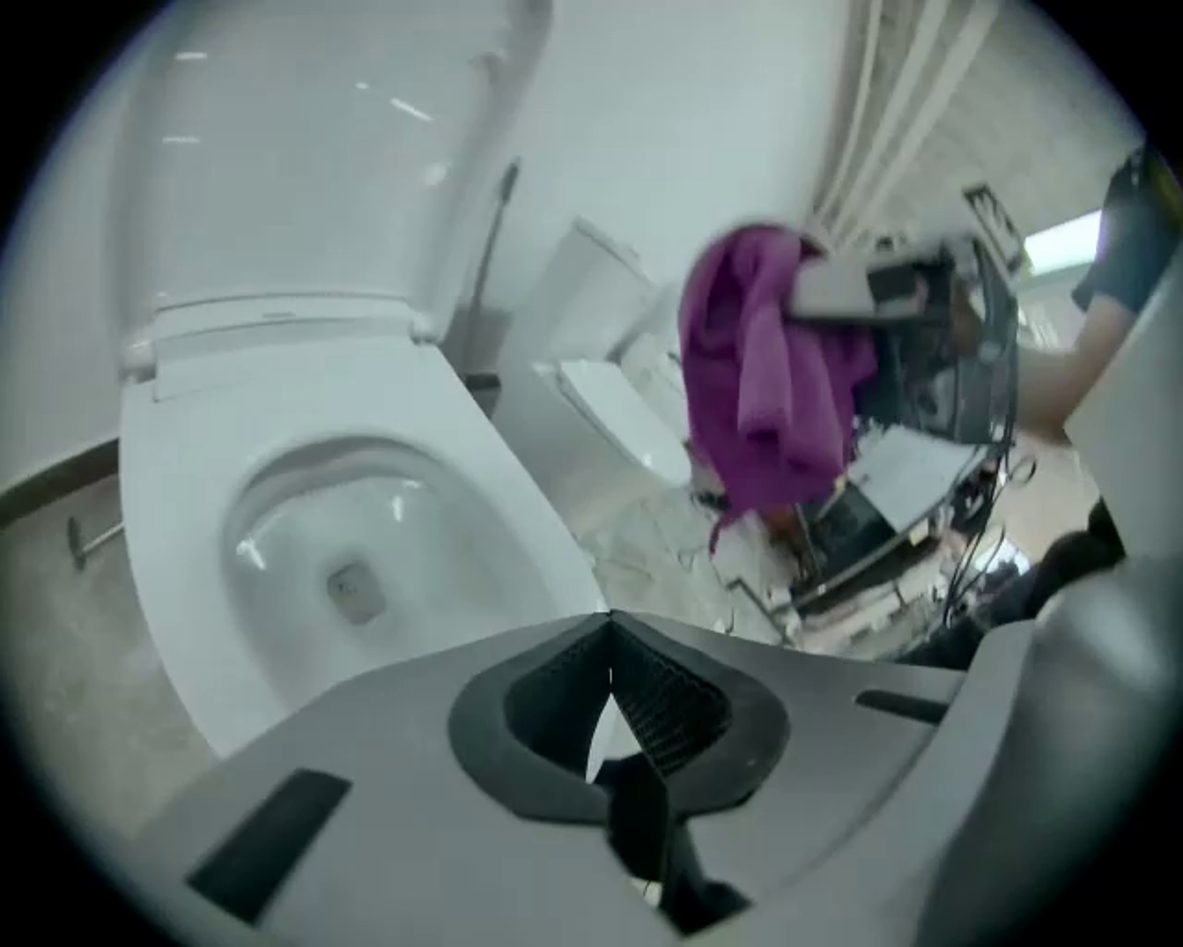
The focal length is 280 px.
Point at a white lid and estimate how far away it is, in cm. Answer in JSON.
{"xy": [585, 383], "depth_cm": 71.4}
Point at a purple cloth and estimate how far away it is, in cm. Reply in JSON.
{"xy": [769, 385], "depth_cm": 10.3}
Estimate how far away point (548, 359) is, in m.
0.71
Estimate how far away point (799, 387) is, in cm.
11.1
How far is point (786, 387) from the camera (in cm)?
10.2
